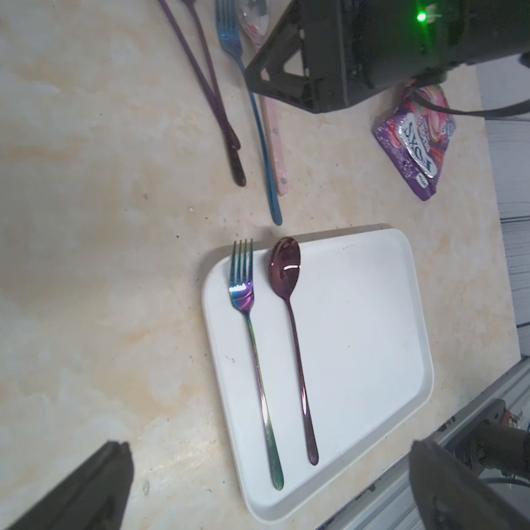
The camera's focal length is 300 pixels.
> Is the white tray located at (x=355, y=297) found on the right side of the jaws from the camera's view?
Yes.
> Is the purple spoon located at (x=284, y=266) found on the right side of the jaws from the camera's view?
Yes.
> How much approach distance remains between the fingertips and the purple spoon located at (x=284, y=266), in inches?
Approximately 7.1 inches.
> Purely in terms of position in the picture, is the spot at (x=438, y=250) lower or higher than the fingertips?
Higher.
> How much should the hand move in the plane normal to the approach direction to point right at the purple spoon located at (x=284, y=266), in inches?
Right by 1.0 inches and down by 1.1 inches.
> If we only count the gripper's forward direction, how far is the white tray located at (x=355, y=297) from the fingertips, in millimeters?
Approximately 231 millimeters.
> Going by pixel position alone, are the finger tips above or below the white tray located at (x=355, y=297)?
Below.
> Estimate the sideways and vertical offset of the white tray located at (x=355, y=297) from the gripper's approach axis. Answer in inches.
Right by 4.5 inches and down by 3.5 inches.
